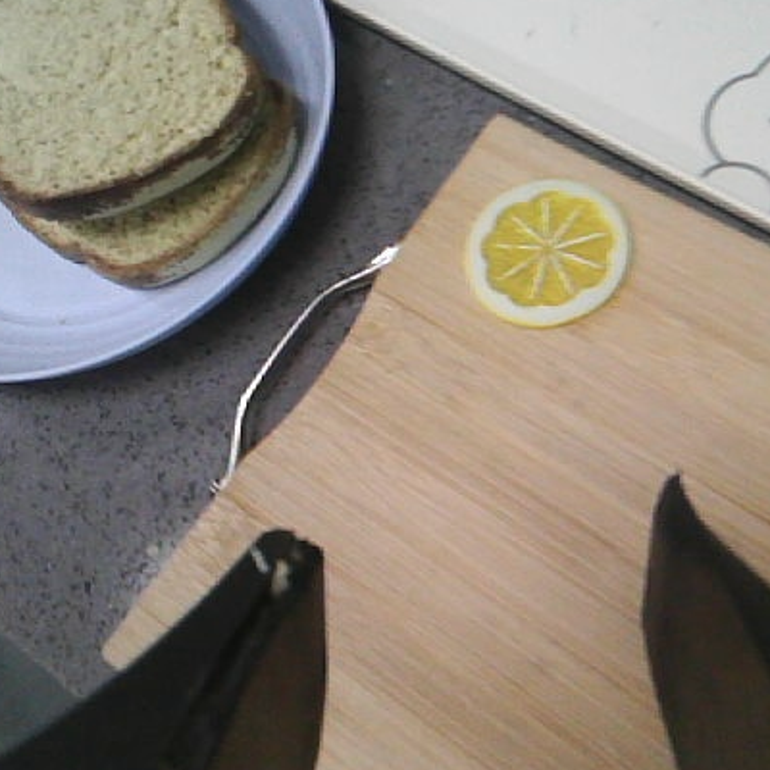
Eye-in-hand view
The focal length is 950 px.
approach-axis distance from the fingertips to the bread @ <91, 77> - 25.2 centimeters
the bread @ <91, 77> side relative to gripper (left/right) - left
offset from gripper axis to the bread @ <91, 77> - left by 13.6 centimeters, then up by 3.7 centimeters
